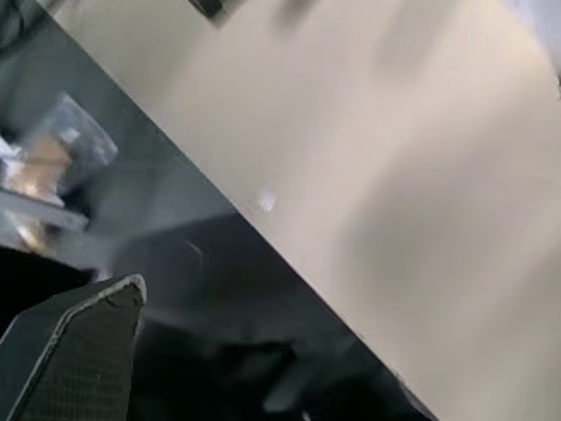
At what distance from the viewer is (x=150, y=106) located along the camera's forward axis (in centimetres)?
26.6

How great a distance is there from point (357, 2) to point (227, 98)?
0.190 feet

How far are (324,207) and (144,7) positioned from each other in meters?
0.139

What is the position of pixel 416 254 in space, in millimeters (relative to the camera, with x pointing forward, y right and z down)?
(174, 36, 12)

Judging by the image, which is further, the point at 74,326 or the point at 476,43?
the point at 476,43

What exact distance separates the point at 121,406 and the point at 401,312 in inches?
3.76

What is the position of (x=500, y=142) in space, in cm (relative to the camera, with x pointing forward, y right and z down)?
(16.7, 5.5, -1.7)

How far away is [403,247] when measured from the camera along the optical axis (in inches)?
6.97

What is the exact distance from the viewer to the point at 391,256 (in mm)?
179

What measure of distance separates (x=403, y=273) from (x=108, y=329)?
0.330ft

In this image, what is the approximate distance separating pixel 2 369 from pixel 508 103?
5.42 inches

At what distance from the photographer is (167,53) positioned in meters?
0.267

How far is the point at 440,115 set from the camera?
0.592 feet

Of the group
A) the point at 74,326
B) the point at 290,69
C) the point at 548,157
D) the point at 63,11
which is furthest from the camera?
the point at 63,11

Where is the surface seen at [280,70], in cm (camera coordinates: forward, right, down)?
(22.5, 0.0, -4.6)

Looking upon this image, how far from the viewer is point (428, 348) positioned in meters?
0.164

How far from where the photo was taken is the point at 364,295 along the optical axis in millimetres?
181

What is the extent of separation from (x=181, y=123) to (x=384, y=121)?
0.294ft

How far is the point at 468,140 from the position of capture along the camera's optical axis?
6.81 inches

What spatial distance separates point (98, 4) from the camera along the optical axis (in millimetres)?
308

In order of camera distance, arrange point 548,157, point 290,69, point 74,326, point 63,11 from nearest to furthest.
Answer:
point 74,326
point 548,157
point 290,69
point 63,11
